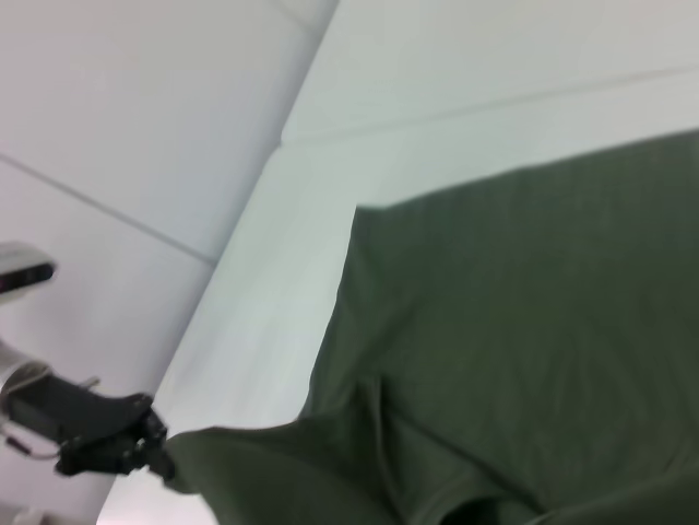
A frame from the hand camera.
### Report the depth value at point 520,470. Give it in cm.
Roughly 42.6 cm

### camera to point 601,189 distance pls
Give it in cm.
Roughly 47.4 cm

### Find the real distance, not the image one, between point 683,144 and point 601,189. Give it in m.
Roughly 0.059 m

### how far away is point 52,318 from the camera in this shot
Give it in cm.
Roughly 86.5 cm

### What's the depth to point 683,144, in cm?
Roughly 44.0 cm

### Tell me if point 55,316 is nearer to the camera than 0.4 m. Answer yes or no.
No

